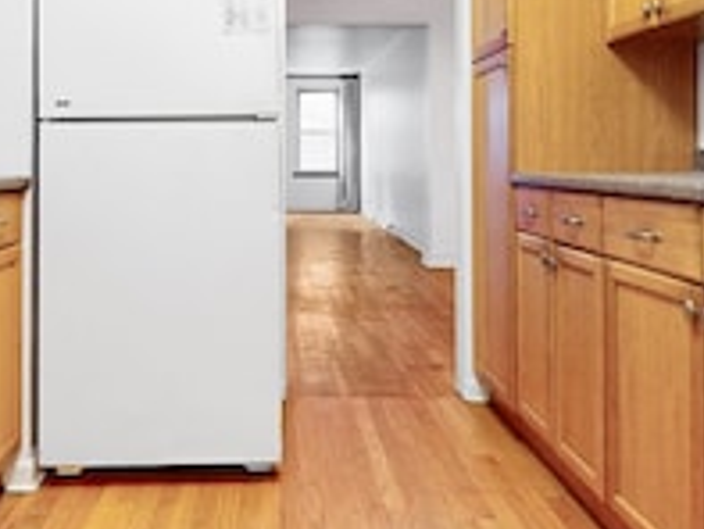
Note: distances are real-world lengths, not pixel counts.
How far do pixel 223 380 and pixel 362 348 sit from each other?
1.81m

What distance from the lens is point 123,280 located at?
2.35 m

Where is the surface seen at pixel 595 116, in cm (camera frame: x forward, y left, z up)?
(274, -73, 47)

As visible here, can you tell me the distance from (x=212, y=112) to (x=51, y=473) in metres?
1.10

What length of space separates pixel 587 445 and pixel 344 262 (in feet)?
16.9

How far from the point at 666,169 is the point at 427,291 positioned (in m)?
3.21

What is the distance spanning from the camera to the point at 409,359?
13.1ft

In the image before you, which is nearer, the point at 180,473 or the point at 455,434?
the point at 180,473

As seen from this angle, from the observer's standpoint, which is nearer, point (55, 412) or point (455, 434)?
point (55, 412)

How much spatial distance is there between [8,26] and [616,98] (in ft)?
5.96

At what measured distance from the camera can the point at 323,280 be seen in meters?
6.31

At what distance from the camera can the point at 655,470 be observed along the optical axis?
1.86m

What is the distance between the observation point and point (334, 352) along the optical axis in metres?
4.09

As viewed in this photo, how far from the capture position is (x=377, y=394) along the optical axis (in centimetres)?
339

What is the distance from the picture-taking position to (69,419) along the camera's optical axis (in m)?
2.37

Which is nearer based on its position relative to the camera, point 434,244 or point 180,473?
point 180,473

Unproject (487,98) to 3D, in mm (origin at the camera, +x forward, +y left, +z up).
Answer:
(3112, -466, 606)

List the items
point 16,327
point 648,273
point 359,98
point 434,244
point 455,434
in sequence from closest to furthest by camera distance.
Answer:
point 648,273
point 16,327
point 455,434
point 434,244
point 359,98

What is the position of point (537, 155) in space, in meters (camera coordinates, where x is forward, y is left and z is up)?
(2.73, -0.55, 0.35)

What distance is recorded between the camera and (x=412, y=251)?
818cm

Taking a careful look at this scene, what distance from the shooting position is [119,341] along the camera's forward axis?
2374 mm

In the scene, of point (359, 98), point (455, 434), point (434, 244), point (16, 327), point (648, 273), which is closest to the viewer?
point (648, 273)

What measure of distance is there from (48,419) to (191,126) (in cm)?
88
